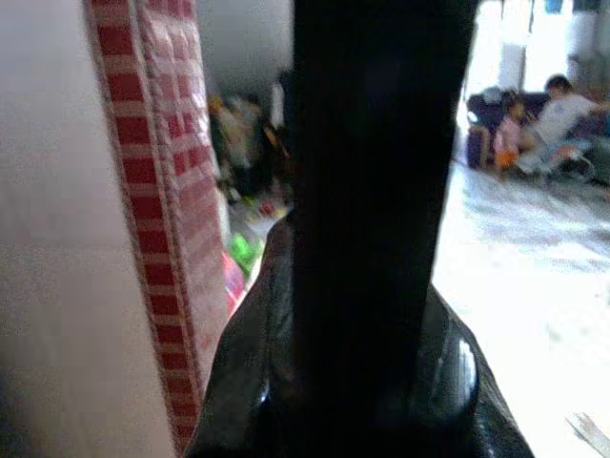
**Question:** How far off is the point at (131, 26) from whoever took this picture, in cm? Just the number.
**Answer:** 43.6

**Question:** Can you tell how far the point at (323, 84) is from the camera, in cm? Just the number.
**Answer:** 5.6

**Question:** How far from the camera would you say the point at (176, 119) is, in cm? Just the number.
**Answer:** 50.7

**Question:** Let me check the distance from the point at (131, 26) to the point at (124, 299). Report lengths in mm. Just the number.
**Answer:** 373

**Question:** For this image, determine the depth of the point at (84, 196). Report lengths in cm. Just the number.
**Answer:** 52.8

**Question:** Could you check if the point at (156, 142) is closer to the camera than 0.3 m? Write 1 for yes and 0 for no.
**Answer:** 0

